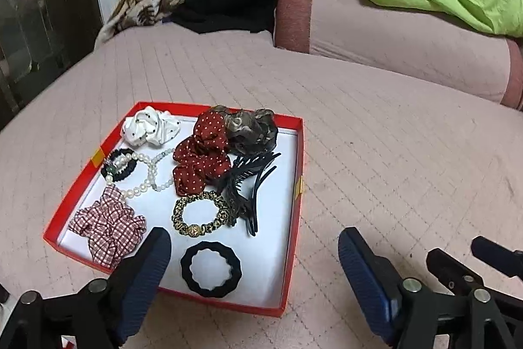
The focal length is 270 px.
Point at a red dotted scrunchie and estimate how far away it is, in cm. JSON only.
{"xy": [198, 152], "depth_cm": 30.1}
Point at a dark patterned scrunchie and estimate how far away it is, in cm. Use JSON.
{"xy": [251, 127], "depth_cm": 29.5}
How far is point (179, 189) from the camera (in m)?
0.285
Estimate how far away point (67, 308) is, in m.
0.060
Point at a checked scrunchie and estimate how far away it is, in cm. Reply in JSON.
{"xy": [109, 227], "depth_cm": 23.5}
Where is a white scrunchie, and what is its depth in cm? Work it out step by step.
Position in the image: (149, 127)
Endpoints: (150, 106), (150, 146)
Size in pixels = 146 − 106 = 40 px
Real size ≈ 5.2 cm
Depth = focal length × real size / size in pixels = 270 × 5.2 / 40 = 35.1 cm
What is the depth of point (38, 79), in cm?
75.5
